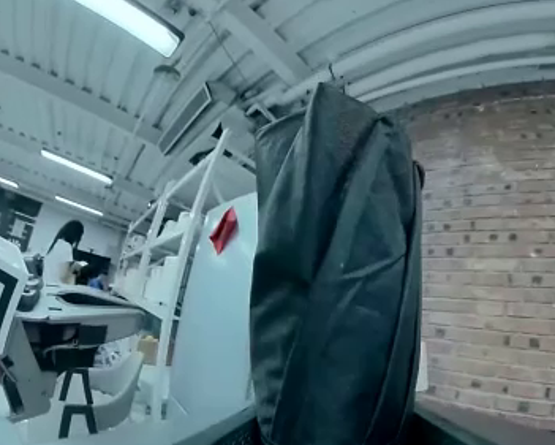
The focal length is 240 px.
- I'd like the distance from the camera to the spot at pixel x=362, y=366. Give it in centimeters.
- 5.5 centimeters or so.
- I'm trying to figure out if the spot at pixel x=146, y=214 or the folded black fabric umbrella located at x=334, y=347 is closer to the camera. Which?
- That's the folded black fabric umbrella located at x=334, y=347.
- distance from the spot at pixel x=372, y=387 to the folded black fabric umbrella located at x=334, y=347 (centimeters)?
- Around 1.7 centimeters, point to point.
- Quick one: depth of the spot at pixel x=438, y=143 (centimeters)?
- It's 108.1 centimeters away.
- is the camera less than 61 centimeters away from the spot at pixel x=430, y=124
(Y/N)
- N
